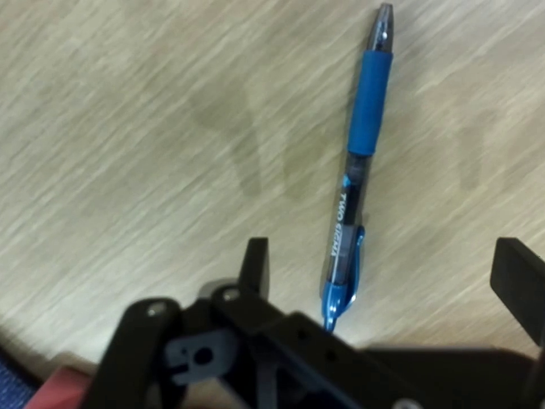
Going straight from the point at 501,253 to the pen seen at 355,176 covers 6 cm.
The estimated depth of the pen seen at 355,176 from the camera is 16 cm.
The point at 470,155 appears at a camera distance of 17 cm.
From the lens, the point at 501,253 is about 15 cm away.
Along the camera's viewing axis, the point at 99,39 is 16 cm out.
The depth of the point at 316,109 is 16 cm.
